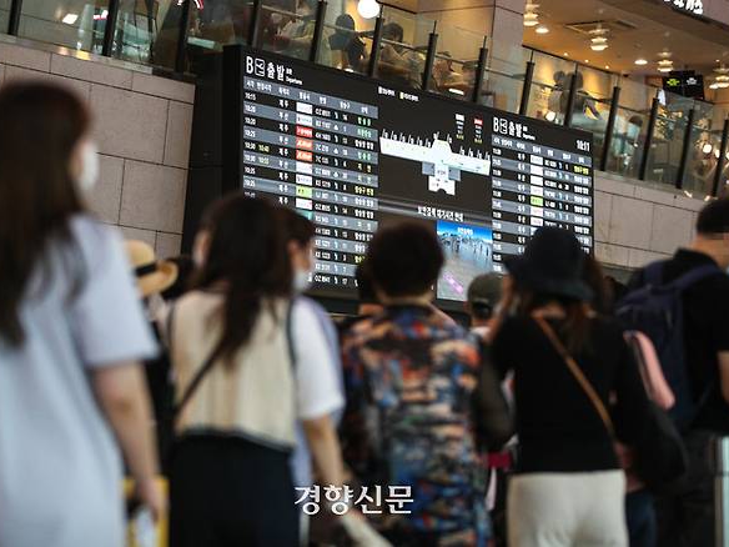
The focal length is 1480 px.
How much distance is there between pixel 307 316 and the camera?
382cm

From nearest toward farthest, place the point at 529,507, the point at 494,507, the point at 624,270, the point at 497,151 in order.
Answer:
the point at 529,507
the point at 494,507
the point at 497,151
the point at 624,270

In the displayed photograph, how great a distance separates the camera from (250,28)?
11.1 meters

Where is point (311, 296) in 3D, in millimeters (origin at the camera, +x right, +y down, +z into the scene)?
(-373, 163, 10381)

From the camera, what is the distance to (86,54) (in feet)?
34.3

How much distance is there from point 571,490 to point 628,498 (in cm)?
72

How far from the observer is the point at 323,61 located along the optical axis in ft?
38.6

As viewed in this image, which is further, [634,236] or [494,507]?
[634,236]

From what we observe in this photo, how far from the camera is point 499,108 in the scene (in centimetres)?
1338

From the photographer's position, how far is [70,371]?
2.84 meters

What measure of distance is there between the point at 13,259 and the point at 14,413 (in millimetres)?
295

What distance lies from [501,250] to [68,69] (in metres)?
3.78

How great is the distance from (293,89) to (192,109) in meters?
0.96

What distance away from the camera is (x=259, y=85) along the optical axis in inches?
406

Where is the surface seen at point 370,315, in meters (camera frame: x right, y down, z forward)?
(0.02, 0.13, 4.47)

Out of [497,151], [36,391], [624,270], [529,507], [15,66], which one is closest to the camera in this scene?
[36,391]

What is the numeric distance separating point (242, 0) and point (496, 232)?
275 centimetres

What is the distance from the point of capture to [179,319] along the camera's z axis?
3.76m

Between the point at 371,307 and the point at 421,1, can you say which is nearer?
the point at 371,307

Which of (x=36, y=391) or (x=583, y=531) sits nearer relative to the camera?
(x=36, y=391)

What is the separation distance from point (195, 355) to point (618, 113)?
11697mm

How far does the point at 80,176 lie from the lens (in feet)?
9.64

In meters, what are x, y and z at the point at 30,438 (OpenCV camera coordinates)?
(-0.63, 0.31, 2.79)
